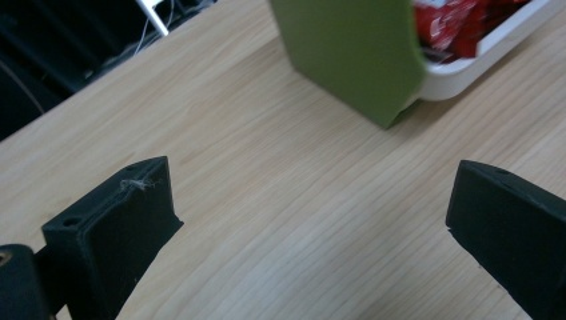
0.6 meters: is the point at 35,68 farther than that from the camera?
[A] Yes [B] No
A
Please compute the straight-line distance between the point at 35,68 and the green lid at 347,54.
[A] 1.385 meters [B] 0.876 meters [C] 0.554 meters [D] 0.350 meters
A
How far into the scene is the point at 254,284, counting from the camera?
[A] 0.172 meters [B] 0.094 meters
A
How far is the white box at 481,63 from the point at 254,284?
[A] 0.170 meters [B] 0.304 meters
A
What distance is the white box at 481,63 from the camera at?
[A] 0.141 meters [B] 0.204 meters
A
How far from the red packets at 461,20 is the point at 114,26?
[A] 1.994 meters [B] 4.274 meters
A
I'd like to know the distance between the point at 195,159 and the point at 335,263.
[A] 0.345 meters [B] 0.095 meters [C] 0.146 meters [D] 0.224 meters
C
